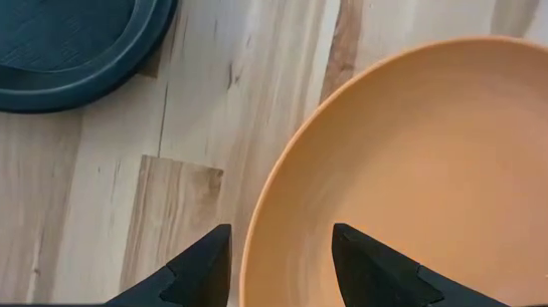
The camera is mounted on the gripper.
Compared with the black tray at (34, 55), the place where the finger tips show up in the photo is lower.
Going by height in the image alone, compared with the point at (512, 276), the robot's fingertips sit higher.
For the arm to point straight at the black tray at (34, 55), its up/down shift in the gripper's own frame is 60 mm up.
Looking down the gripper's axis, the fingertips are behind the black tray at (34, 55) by 69 mm.
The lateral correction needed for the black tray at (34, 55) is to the left.
